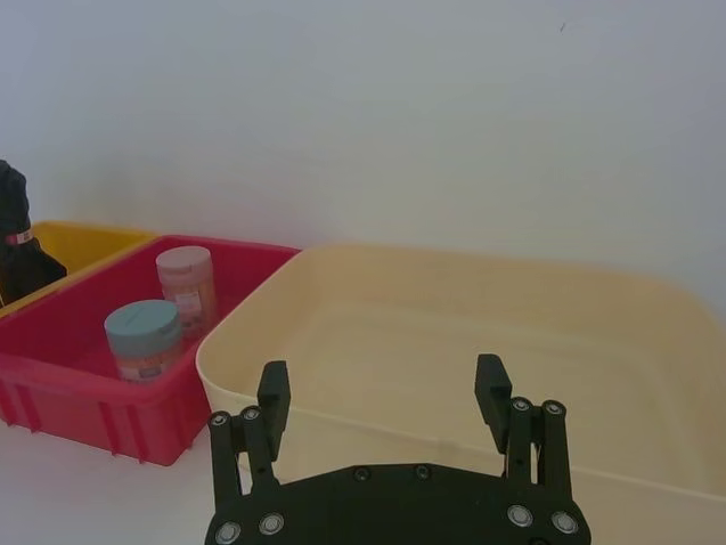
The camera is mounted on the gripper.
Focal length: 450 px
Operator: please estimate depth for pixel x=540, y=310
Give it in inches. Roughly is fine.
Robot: It's about 17 inches away.
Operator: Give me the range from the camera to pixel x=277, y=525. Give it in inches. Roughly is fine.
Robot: About 4 inches from the camera.
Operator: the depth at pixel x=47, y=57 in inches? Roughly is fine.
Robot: Estimated at 19 inches.
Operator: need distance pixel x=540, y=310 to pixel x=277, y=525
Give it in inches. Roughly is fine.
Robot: I'd say 15 inches.
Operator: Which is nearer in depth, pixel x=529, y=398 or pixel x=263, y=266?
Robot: That's pixel x=529, y=398.
